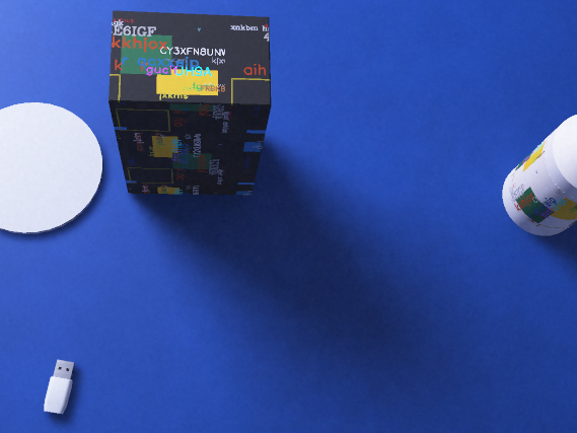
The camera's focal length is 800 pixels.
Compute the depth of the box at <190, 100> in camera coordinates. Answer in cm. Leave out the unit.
45.7
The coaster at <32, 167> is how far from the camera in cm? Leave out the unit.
59.1
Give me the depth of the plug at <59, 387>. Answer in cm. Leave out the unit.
54.2
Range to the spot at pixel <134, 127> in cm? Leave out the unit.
48.5
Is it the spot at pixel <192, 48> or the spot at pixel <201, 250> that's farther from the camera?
spot at pixel <201, 250>
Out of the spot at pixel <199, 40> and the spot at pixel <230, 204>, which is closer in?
spot at pixel <199, 40>
